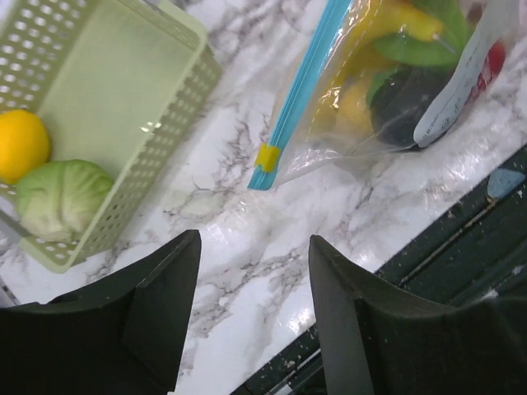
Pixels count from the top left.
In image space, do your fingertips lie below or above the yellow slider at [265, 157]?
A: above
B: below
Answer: B
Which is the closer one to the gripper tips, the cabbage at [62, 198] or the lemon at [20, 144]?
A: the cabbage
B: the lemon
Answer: A
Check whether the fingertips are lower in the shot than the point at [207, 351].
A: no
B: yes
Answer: A
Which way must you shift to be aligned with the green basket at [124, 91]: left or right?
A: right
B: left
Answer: B
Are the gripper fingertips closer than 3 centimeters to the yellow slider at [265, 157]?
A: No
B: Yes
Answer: A
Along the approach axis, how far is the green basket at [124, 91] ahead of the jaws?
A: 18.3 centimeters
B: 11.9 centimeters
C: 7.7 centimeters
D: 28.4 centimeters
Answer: D
